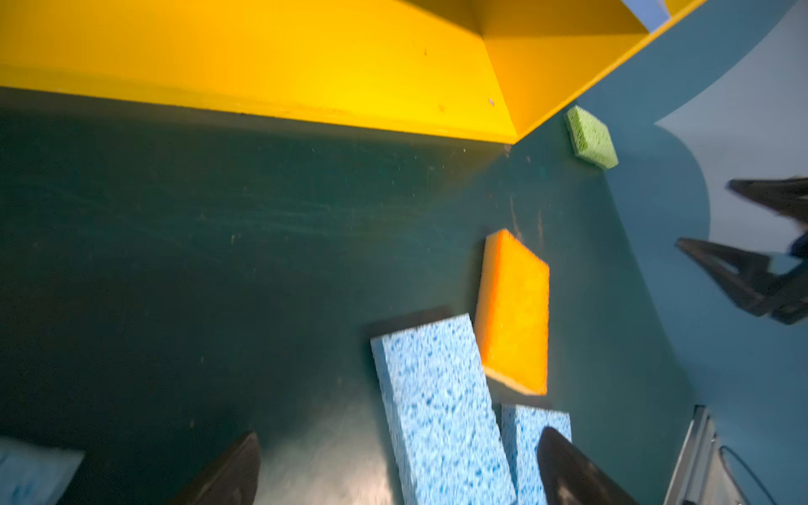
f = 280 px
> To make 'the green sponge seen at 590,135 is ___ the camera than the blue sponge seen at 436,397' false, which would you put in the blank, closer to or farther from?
closer to
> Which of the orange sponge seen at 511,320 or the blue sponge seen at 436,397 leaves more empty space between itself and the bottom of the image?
the orange sponge
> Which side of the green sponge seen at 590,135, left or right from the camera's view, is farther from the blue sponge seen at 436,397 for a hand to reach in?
right
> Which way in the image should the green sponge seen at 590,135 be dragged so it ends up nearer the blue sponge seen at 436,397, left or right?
left
